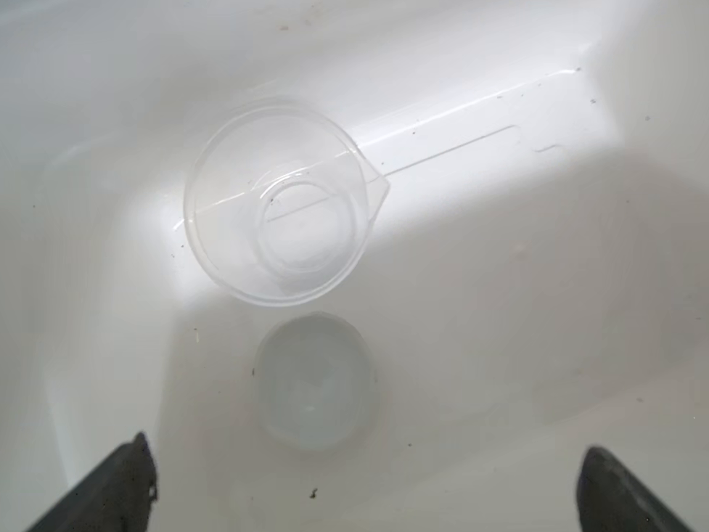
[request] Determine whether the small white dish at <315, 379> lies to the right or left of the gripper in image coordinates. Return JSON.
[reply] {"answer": "left"}
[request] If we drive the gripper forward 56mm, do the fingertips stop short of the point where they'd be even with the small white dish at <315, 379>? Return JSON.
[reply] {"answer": true}
